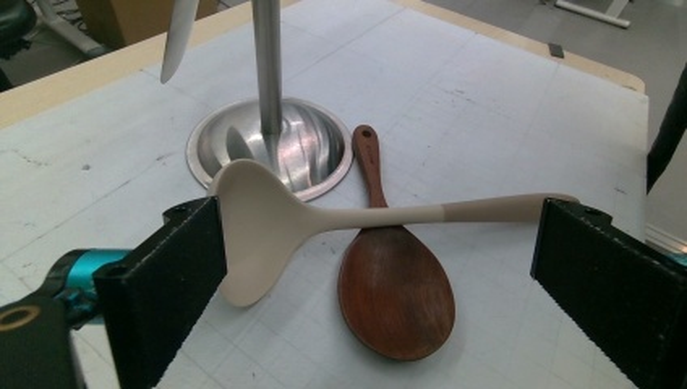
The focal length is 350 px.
From the lens, the surface at (313, 158) is about 31.2 centimeters away.
The distance between the lens and the surface at (439, 218) is 26.2 centimeters.
Between the surface at (520, 232) and the cream spoon at (324, 219), the greater distance from the camera belongs to the surface at (520, 232).
Between the surface at (430, 119) and the surface at (161, 255), the more distant from the lens is the surface at (430, 119).
The surface at (511, 80) appears at a camera distance of 45.7 centimeters.
